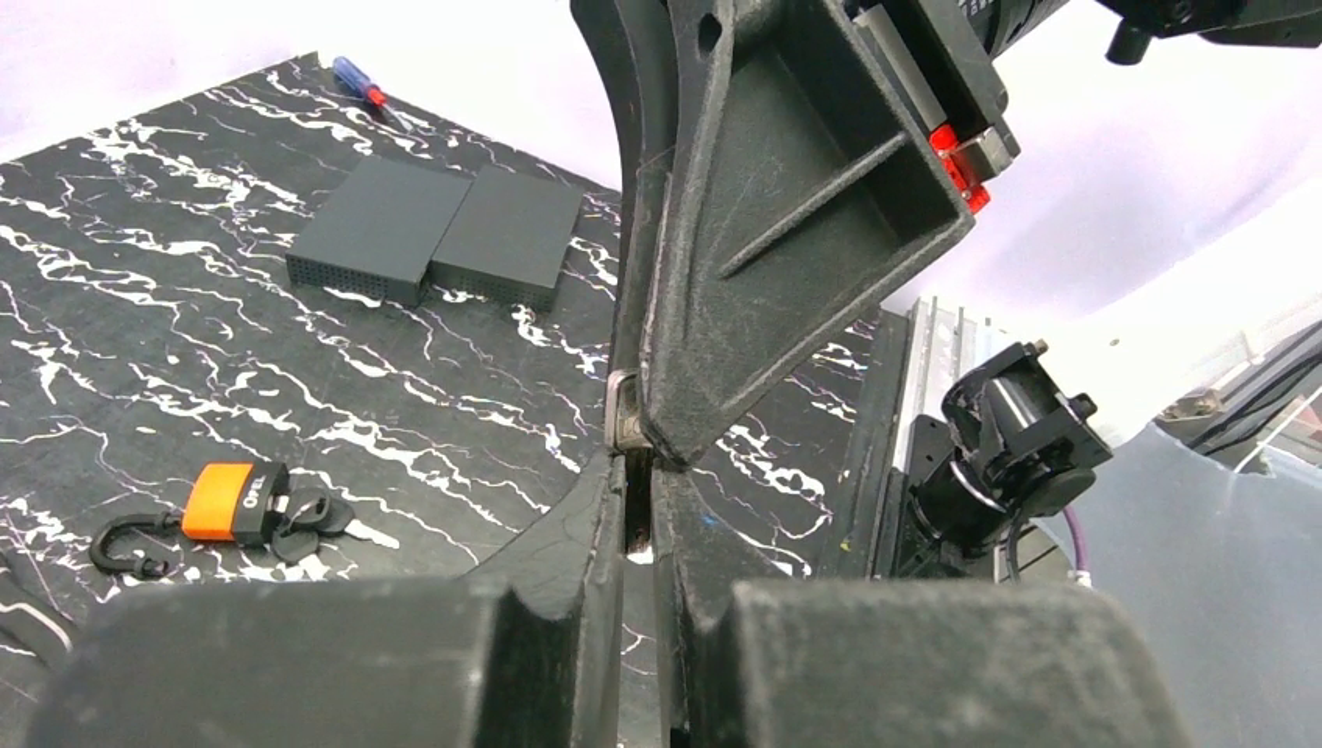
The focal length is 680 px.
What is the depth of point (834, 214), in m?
0.142
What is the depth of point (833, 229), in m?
0.142
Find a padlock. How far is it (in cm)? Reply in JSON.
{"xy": [231, 513], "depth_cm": 35.7}
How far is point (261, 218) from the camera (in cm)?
55.4
